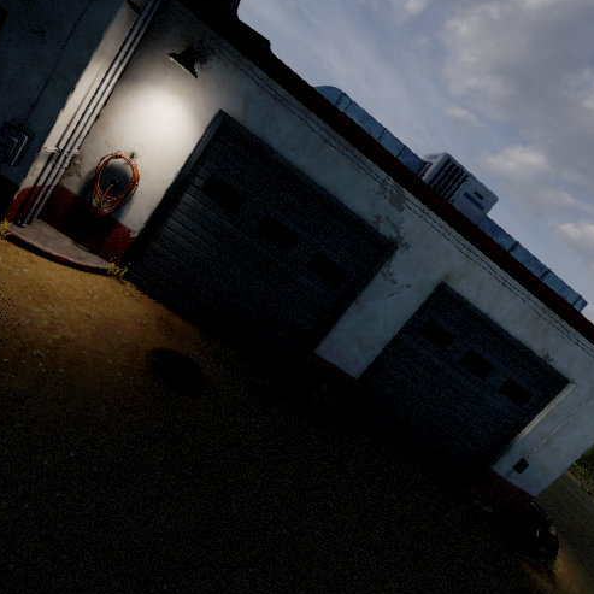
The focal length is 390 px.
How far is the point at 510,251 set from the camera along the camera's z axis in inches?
312

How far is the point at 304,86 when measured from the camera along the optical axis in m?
5.56

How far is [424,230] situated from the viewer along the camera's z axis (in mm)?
6443

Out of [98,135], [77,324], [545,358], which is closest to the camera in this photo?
[77,324]

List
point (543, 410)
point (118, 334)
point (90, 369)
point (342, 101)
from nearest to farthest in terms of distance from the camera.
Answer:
1. point (90, 369)
2. point (118, 334)
3. point (342, 101)
4. point (543, 410)

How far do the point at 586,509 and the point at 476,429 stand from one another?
14886mm

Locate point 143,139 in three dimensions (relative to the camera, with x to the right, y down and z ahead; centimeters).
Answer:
(-232, -241, 575)

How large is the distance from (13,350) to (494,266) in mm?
6990

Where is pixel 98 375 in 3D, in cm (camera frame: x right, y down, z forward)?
(-225, 87, 442)

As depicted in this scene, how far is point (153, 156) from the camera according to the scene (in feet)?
19.1

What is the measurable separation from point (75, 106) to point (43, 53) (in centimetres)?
63

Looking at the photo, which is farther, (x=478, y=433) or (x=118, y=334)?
(x=478, y=433)

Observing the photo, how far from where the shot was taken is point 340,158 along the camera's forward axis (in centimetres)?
600

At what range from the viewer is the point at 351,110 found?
6904 millimetres

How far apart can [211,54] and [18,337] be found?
4497 mm

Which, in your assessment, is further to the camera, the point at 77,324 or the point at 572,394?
the point at 572,394

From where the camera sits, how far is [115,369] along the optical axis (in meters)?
4.68

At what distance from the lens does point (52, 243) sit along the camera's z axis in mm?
5679

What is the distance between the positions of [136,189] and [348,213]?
3420mm

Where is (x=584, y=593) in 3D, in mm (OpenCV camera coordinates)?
(6357, 6506, 8801)

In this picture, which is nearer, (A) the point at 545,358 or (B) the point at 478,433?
(A) the point at 545,358

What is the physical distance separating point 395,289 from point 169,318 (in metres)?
3.92

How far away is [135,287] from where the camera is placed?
259 inches
